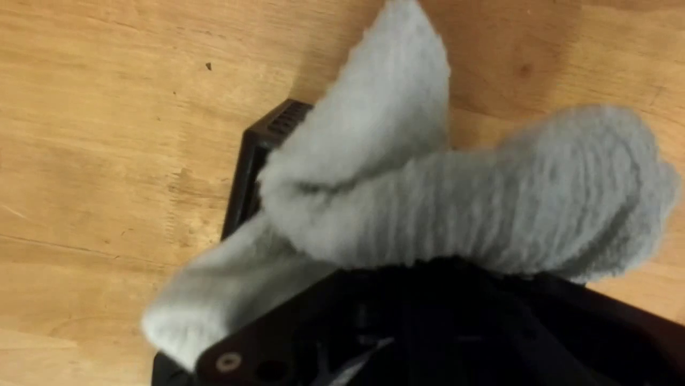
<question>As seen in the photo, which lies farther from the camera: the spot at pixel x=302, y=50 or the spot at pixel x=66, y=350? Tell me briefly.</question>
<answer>The spot at pixel x=66, y=350, I'd say.</answer>
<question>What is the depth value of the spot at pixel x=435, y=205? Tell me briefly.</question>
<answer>106 millimeters from the camera.</answer>
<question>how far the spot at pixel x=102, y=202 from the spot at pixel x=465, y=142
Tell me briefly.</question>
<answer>About 251 millimeters, straight-line.</answer>
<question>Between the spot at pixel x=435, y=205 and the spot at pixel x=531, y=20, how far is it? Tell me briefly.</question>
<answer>That's roughly 197 millimeters.</answer>
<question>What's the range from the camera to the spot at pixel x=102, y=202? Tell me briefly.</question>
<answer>Close to 270 millimeters.</answer>
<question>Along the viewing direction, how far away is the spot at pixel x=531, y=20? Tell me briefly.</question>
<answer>242 millimeters from the camera.</answer>
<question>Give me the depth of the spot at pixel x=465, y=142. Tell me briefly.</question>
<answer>Looks like 265 millimeters.</answer>
